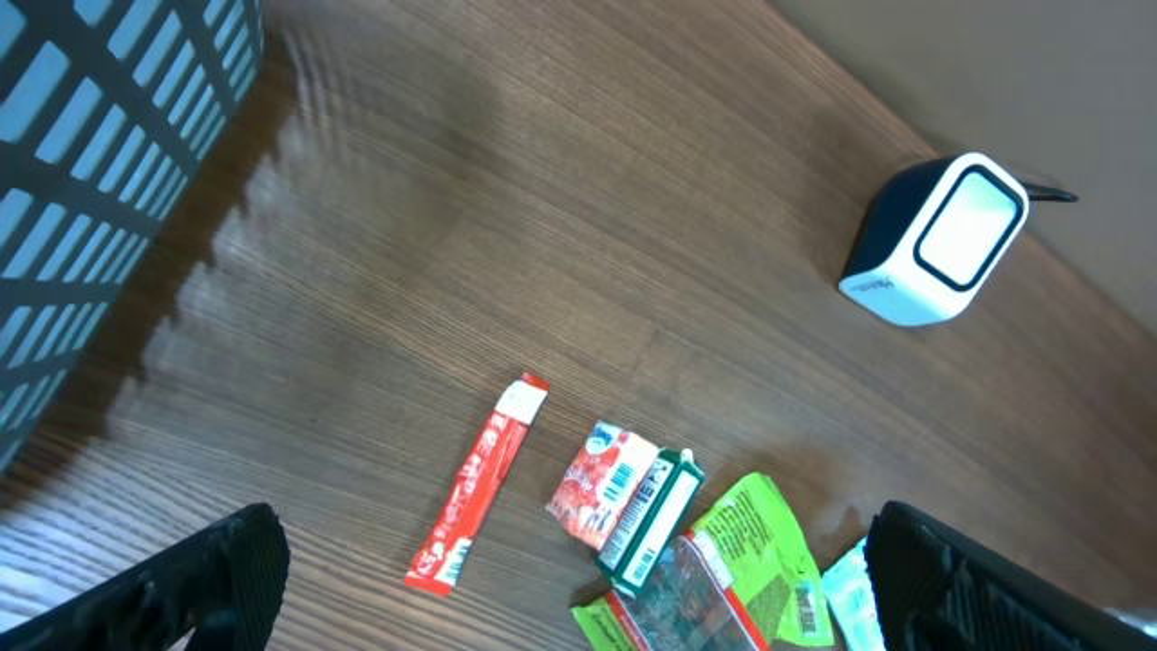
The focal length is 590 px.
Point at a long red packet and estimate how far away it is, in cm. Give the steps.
Position in the image: (436, 566)
Edge pixels: (426, 588), (533, 374)
Size in pixels = √((533 − 426)² + (588 − 374)²) = 239 px
True size ≈ 15.2 cm
Depth = focal length × true size / size in pixels = 590 × 15.2 / 239 = 37.5 cm
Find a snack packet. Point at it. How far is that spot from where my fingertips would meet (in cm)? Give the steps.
Where the fingertips would meet: at (573, 534), depth ≈ 9.5 cm
Snack packet: at (611, 462), depth ≈ 37.1 cm
Ahead = object depth − fingertip depth = 37.1 − 9.5 = 27.6 cm
Right of the fingertips ≈ 2.1 cm
Down from the fingertips ≈ 5.2 cm
Straight-line distance = √(ahead² + right² + down²) = √(27.6² + 2.1² + 5.2²) = 28.2 cm
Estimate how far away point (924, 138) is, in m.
0.531
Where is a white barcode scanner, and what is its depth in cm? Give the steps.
Position in the image: (946, 216)
Edge pixels: (894, 177), (988, 274)
Size in pixels = √((988 − 894)² + (274 − 177)²) = 135 px
True size ≈ 10.4 cm
Depth = focal length × true size / size in pixels = 590 × 10.4 / 135 = 45.5 cm
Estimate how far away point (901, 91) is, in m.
0.498
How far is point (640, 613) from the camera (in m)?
0.408
